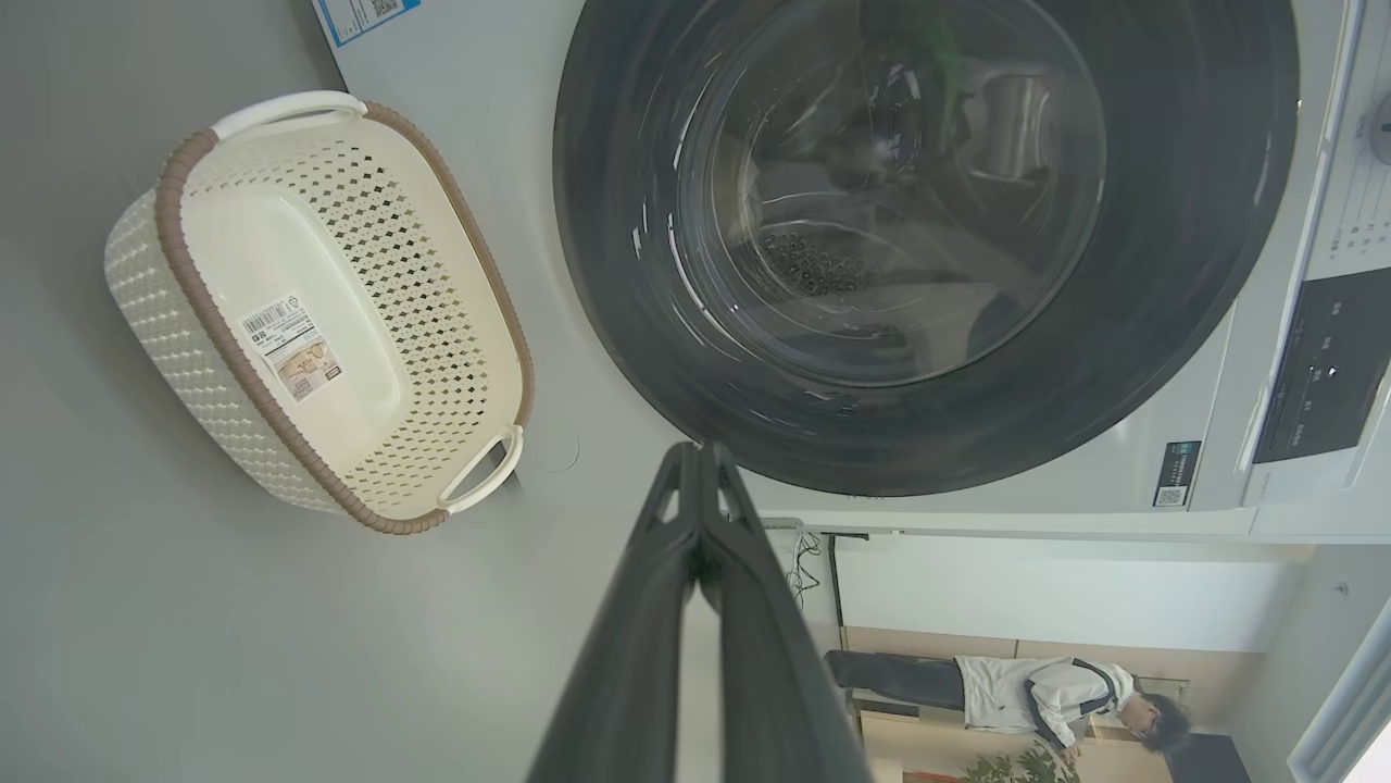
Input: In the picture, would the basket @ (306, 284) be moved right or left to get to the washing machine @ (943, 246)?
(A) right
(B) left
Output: A
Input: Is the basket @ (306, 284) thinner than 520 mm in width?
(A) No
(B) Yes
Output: B
